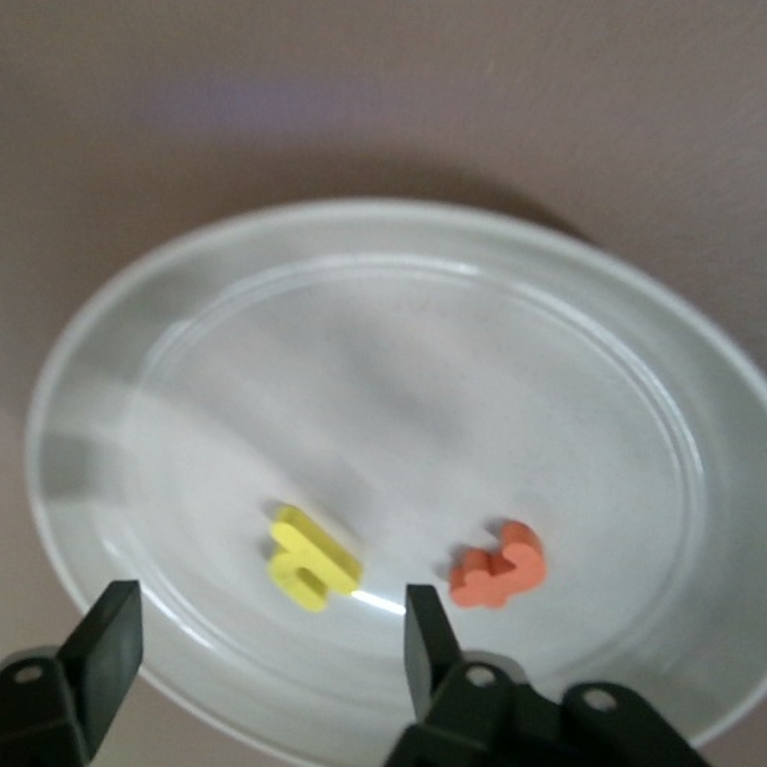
What's the horizontal offset of the plate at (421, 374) from the tool tip in this view? A rough figure will do. Answer: 37 mm to the right or so.
Q: Based on the wrist camera image, which vertical direction must the end effector shift to point directly at the plate? Answer: Shift up, then it points at the plate.
Tell me how far into the scene the plate sits, measured from the camera. A rough figure will do. Answer: That's 154 mm.
